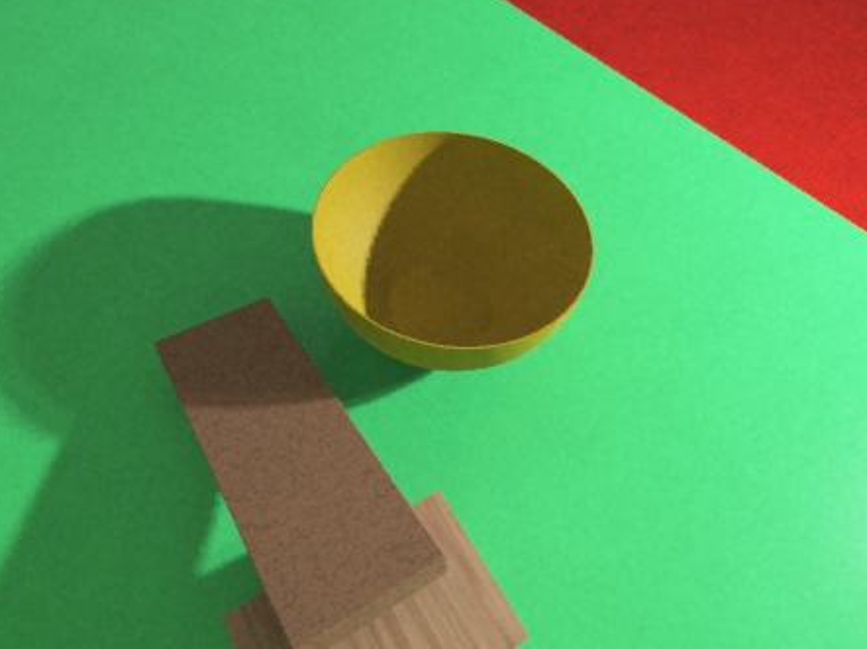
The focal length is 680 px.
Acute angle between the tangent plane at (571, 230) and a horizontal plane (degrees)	80
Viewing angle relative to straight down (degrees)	33
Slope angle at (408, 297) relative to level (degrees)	0
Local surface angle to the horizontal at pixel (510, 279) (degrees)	43
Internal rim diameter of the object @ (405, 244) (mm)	146
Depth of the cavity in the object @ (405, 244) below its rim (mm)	72
